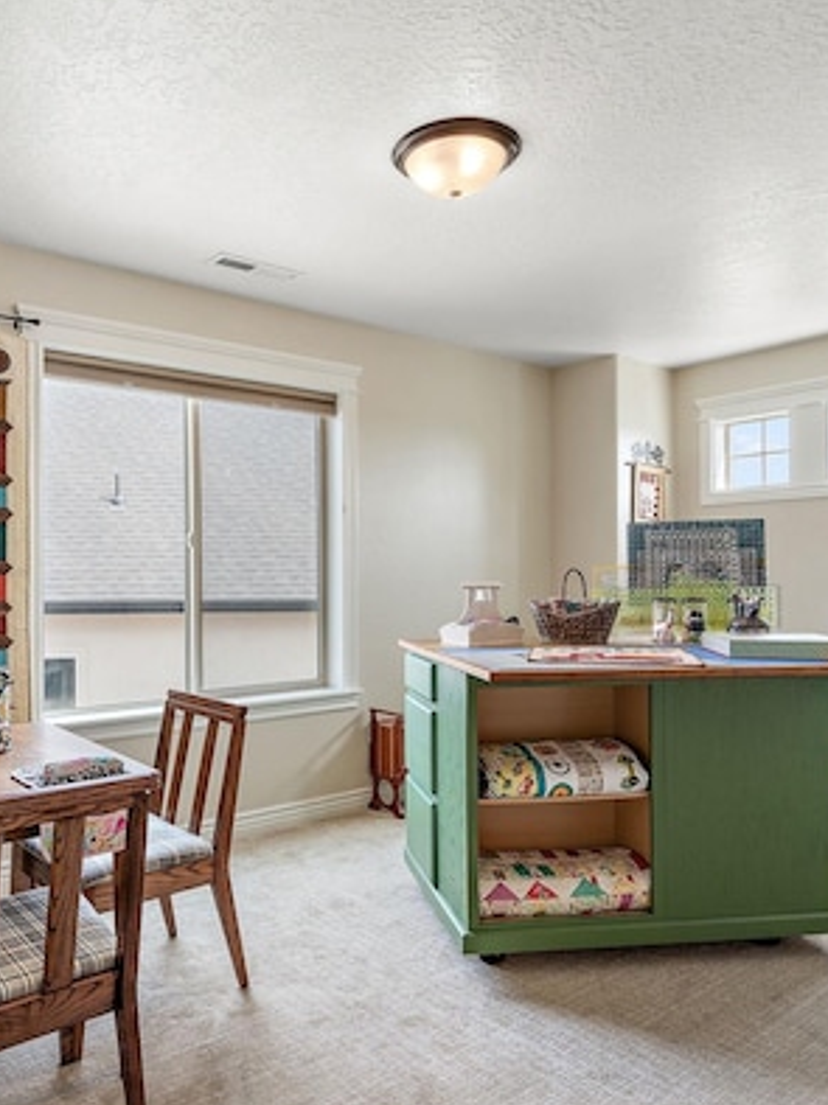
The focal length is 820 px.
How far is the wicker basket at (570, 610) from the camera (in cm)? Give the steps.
Opposite edges: (531, 606), (620, 606)
True span ≈ 31.3 cm
Apparent span = 620 - 531 = 89 px
Depth = focal length · true span / apparent span = 820 · 31.3 / 89 = 288.4 cm
